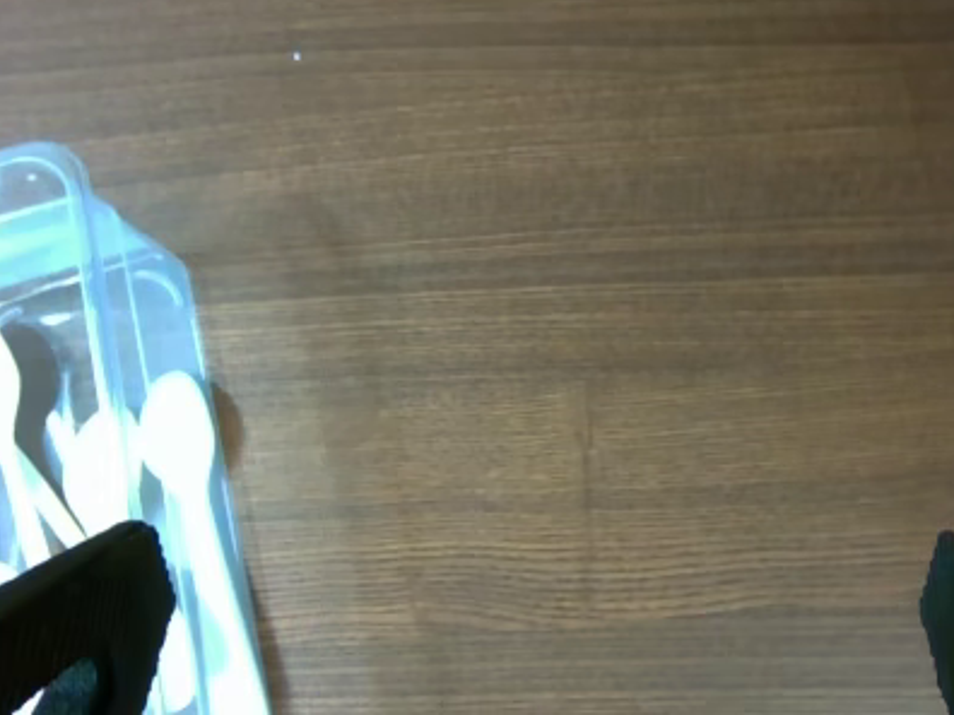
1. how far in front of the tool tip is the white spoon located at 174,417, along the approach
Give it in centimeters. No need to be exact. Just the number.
21
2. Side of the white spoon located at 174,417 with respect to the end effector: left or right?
left
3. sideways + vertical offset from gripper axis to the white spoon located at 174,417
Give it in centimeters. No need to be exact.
left by 16, down by 13
